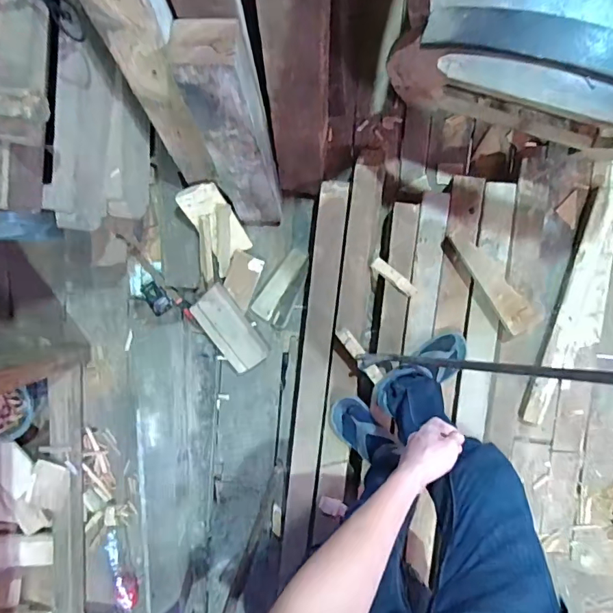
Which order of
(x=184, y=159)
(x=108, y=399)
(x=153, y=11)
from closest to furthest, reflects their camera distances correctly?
(x=153, y=11) → (x=184, y=159) → (x=108, y=399)

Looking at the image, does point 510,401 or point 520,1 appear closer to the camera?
point 520,1

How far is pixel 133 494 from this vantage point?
150.7 cm

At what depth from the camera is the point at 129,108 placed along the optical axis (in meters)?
1.05

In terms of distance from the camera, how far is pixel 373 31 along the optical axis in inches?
46.48

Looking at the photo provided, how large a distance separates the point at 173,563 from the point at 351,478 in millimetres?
638

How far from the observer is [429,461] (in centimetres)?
55.6

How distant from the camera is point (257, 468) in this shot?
1427mm

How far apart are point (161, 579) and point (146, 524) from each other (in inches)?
7.36

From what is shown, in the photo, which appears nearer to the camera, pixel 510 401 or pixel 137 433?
pixel 510 401

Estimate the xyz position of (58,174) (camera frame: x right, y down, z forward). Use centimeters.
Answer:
(-46.6, -24.8, 93.7)

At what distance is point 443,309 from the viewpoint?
117.2 centimetres

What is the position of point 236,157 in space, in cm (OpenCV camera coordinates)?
(-14.9, -32.2, 105.5)

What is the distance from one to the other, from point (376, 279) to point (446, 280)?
0.20 metres

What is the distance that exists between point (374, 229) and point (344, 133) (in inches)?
10.98

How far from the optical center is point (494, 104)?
116.6 cm

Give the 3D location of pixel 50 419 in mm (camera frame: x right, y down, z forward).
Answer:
(-751, 337, 1418)

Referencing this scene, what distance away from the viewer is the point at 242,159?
105.9cm

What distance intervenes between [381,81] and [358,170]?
257 mm

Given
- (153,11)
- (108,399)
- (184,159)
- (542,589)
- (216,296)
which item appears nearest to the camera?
(542,589)

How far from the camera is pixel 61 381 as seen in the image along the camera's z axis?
54.70 inches

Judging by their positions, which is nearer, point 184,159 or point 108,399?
point 184,159

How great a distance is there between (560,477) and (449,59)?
44.16 inches
